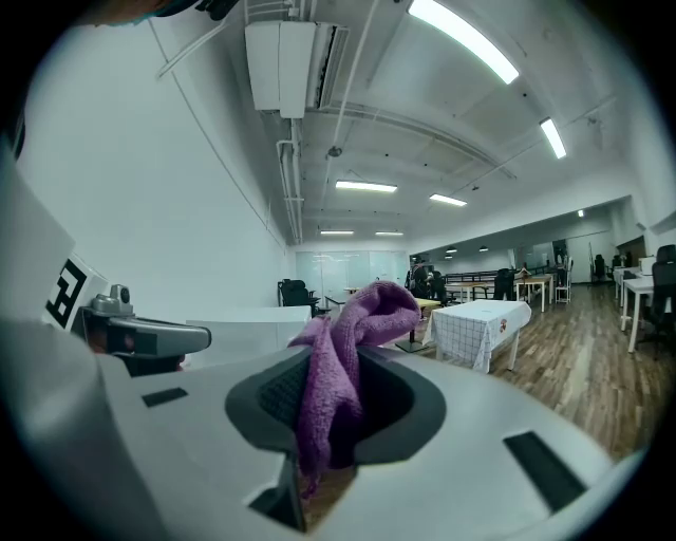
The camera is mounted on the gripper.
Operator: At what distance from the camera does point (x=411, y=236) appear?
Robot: About 592 centimeters
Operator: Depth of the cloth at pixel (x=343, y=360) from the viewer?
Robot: About 9 centimeters
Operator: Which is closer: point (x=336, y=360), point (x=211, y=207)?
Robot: Point (x=336, y=360)
